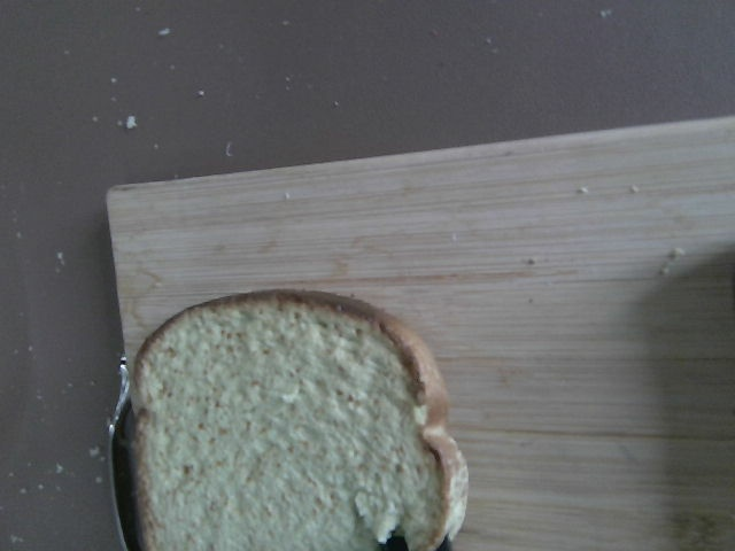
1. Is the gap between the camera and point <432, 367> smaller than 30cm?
yes
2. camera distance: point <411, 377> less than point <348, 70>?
yes
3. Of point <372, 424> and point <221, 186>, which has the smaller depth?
Point <372, 424> is nearer.
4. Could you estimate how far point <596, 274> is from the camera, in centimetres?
I'd estimate 15.2cm.
